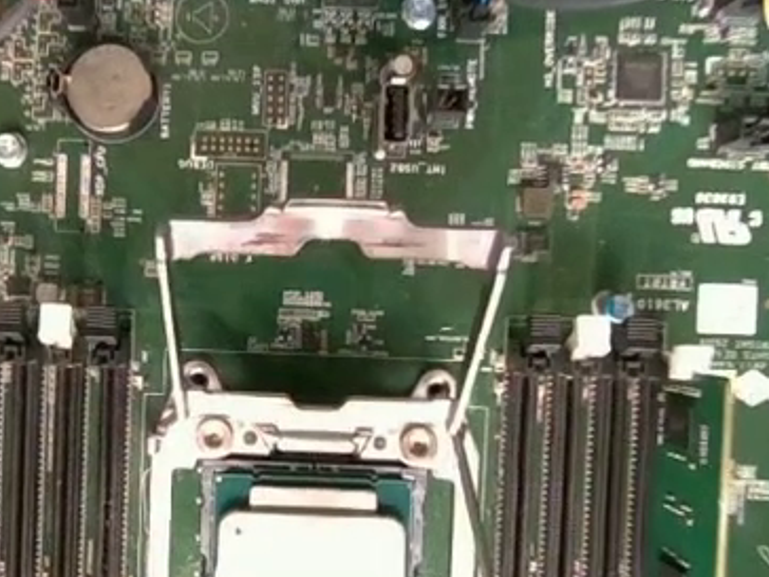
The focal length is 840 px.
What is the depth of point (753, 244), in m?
0.193
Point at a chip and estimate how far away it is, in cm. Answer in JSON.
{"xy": [641, 68], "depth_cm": 19.3}
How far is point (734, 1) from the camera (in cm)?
18.4
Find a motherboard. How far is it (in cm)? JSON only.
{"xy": [353, 182], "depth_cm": 19.5}
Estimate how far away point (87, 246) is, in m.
0.197
